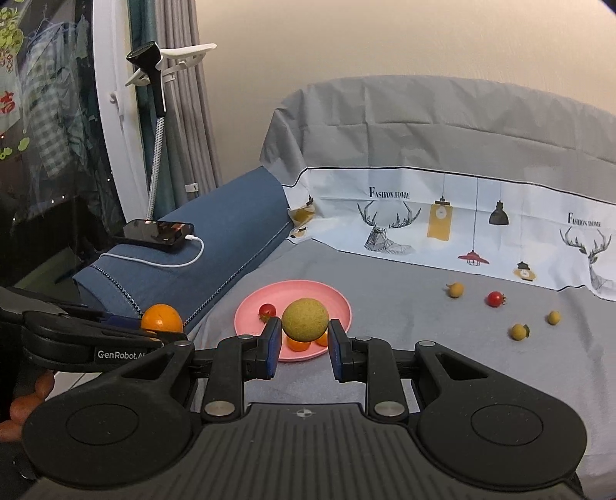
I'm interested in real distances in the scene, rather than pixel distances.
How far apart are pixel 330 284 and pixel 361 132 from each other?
43.8cm

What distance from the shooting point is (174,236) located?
0.458 m

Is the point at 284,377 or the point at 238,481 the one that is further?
the point at 284,377

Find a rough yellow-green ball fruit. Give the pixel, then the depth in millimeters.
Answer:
(305, 319), 142 millimeters

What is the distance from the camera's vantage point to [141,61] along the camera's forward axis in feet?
2.034

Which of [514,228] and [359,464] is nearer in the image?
[359,464]

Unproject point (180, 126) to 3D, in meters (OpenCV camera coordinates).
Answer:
(-0.425, -0.444, 0.837)

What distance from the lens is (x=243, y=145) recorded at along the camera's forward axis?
1.117 m

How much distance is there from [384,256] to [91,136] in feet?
5.886

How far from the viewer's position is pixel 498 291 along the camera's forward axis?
505 millimetres

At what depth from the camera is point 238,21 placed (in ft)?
2.742

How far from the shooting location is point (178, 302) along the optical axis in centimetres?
44.0

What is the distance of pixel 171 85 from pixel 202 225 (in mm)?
593

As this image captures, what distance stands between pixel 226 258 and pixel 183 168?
57.6cm

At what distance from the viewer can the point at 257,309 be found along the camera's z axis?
0.523 m

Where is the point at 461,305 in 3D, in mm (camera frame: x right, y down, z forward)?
(297, 90, 492)

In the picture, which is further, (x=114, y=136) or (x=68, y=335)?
(x=114, y=136)

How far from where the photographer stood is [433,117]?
64.6 centimetres
